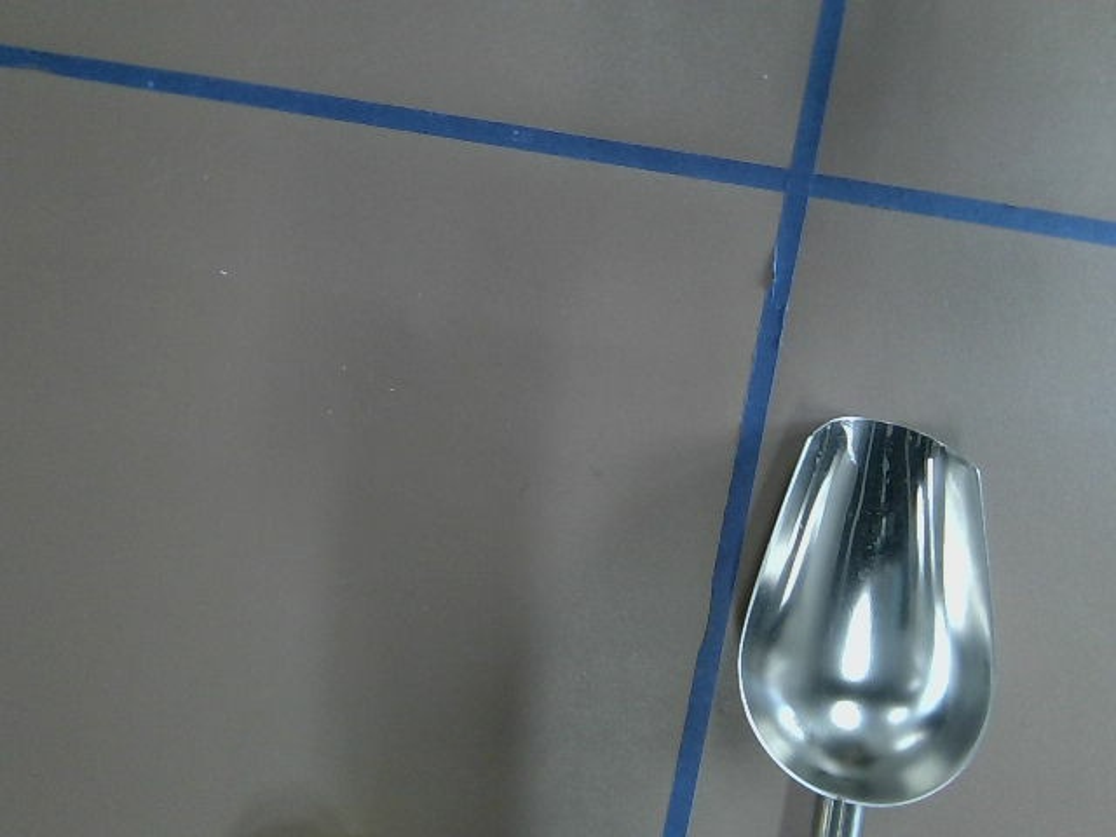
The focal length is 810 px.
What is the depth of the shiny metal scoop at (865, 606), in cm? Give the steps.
Physical size ≈ 15.3 cm
Opposite edges: (865, 419), (865, 804)
Size in pixels = 804 − 419 = 385 px
Depth = focal length × physical size / size in pixels = 810 × 15.3 / 385 = 32.2 cm
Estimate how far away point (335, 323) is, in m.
0.36
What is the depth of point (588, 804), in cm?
36.0
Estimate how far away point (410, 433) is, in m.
0.36
